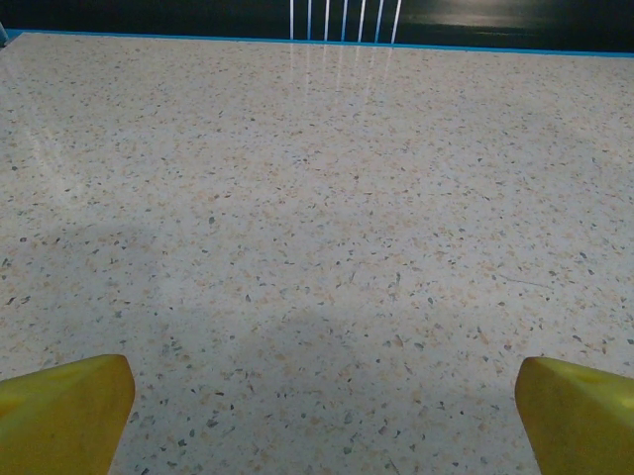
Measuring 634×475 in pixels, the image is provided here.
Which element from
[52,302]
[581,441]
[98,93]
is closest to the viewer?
[581,441]

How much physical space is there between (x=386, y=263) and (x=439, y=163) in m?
0.100

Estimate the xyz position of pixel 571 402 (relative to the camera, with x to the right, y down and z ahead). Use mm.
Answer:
(50, 32, 75)

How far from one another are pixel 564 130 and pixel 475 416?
0.828 ft

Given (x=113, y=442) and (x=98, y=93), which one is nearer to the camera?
(x=113, y=442)

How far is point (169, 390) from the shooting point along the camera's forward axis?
0.158m

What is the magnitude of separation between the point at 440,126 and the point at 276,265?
0.181 m

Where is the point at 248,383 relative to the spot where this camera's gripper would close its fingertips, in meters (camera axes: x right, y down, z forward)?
(-0.030, 0.027, 0.069)

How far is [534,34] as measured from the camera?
0.430 m

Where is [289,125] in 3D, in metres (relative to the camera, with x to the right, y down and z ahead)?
(-0.020, -0.084, 0.290)

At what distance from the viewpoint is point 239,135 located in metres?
0.279

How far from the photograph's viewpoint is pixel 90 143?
10.46 inches

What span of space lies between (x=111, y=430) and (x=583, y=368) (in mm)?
106

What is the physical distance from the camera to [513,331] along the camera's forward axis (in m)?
0.183

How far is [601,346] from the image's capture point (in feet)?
0.588

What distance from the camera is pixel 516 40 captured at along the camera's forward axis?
1.424ft

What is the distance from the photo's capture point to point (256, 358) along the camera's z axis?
0.169 meters

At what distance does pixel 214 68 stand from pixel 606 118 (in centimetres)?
34.0

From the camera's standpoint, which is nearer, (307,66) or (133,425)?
(133,425)

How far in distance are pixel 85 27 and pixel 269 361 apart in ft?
1.452

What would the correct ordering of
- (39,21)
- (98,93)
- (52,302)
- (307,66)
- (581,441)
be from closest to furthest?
(581,441) → (52,302) → (98,93) → (307,66) → (39,21)

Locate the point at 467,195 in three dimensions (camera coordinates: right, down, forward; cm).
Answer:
(9.6, -2.7, 24.6)

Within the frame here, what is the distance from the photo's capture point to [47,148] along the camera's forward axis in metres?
0.260

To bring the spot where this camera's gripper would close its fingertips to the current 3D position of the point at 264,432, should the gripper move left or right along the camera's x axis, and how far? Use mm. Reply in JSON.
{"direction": "left", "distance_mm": 22}

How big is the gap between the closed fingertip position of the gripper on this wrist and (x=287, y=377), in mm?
76

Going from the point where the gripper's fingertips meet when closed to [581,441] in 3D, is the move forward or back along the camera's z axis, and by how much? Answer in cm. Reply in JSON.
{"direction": "back", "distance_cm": 2.1}

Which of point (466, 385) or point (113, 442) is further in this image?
point (466, 385)
